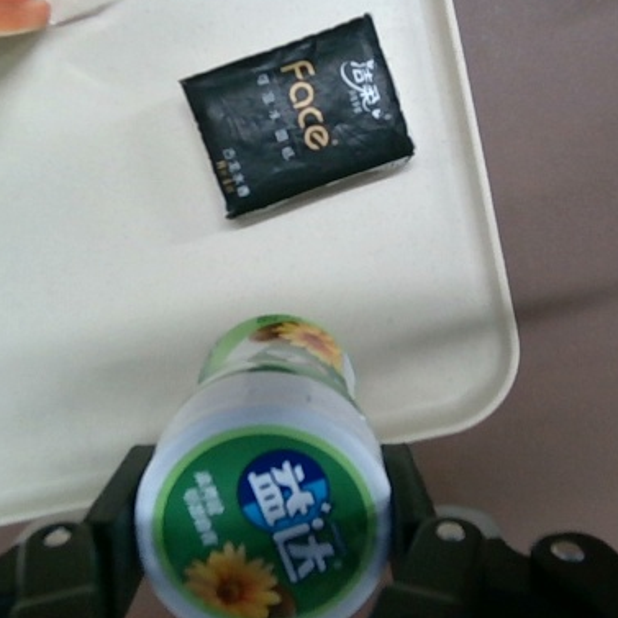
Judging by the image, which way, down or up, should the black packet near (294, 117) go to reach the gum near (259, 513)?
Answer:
Down.
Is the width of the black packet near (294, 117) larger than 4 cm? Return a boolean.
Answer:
True
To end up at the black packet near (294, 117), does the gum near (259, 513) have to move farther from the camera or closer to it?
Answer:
Farther.
